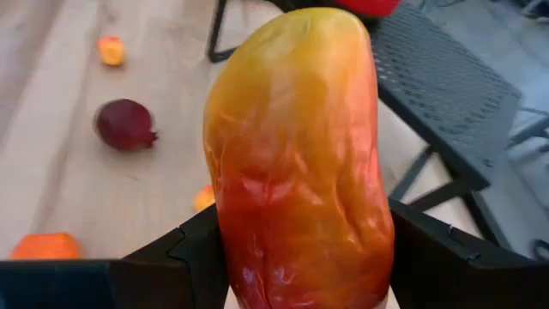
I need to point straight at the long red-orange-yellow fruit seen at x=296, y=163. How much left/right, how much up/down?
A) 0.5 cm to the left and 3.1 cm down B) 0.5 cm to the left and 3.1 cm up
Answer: B
